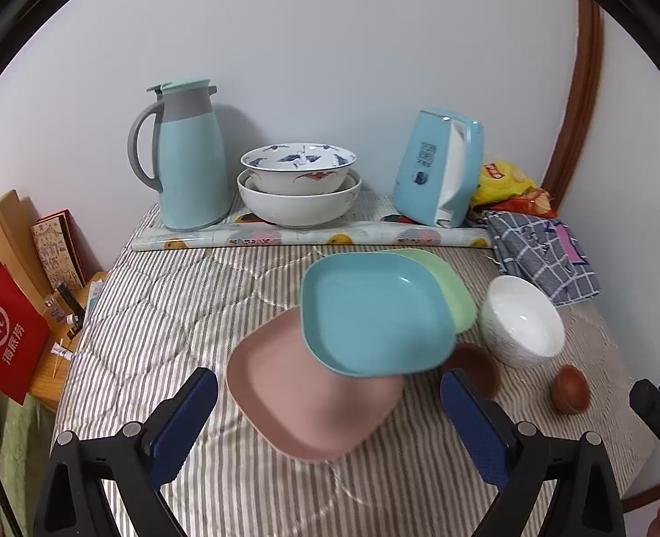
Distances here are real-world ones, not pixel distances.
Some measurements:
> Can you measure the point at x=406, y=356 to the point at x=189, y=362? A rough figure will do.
9 inches
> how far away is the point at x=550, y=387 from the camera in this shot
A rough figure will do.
10 inches
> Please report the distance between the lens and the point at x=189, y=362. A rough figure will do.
10 inches
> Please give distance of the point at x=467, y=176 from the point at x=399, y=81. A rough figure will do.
10 inches
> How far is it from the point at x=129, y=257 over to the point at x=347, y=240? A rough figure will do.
14 inches
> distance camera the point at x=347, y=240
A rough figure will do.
16 inches
